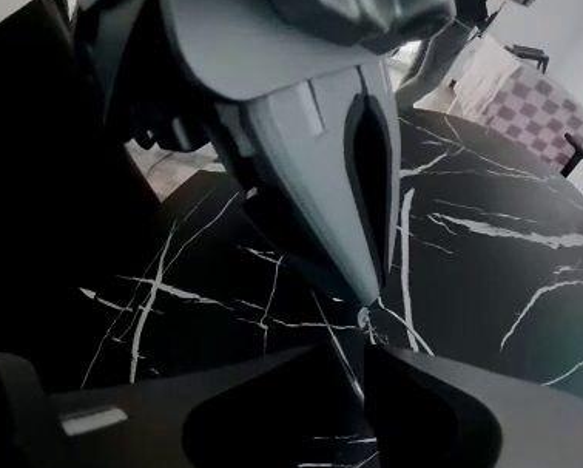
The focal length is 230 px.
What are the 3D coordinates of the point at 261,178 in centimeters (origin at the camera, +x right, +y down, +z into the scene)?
(-1.1, -2.0, 8.5)

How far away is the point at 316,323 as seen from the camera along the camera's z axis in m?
0.142

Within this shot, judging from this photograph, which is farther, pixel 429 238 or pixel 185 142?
pixel 429 238

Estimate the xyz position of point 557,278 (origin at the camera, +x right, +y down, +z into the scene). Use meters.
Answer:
(0.283, 0.052, 0.145)

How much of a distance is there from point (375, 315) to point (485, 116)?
4.235 ft

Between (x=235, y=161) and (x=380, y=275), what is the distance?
86 mm

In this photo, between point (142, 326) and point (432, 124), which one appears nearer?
point (142, 326)

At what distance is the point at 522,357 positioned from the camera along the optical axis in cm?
11.5

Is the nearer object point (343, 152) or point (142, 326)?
point (343, 152)

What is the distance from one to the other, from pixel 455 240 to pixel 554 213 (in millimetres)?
220

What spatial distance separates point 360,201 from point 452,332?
12.8cm

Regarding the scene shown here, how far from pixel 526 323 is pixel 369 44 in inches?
9.45

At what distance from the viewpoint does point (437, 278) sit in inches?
6.10

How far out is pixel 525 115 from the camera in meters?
0.689

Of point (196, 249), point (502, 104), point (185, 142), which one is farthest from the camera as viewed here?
point (502, 104)

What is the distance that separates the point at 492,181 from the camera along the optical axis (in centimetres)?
21.6

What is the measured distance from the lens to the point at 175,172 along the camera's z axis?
3.662 ft

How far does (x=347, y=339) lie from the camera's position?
13.7 cm

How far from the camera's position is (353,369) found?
0.127m

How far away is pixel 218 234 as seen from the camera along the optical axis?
6.89 inches

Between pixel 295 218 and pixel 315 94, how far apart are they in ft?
0.135

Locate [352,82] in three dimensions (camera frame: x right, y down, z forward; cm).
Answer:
(2.1, -6.0, 7.9)

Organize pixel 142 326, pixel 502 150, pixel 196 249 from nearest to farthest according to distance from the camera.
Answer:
pixel 142 326, pixel 196 249, pixel 502 150
